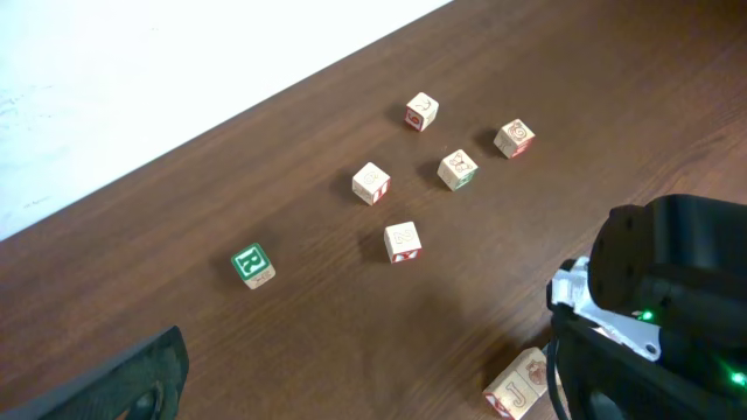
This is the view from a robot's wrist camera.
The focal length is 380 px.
- If the plain-looking pale block located at (371, 180) slid steadily leftward across the picture while the green-faced block located at (255, 268) stayed put, would their side-to-side gap shrink at first?
= yes
- To slide the plain-looking pale block located at (371, 180) away from the green-faced block located at (255, 268), which way should I push it, left or right, from the camera's view?
= right
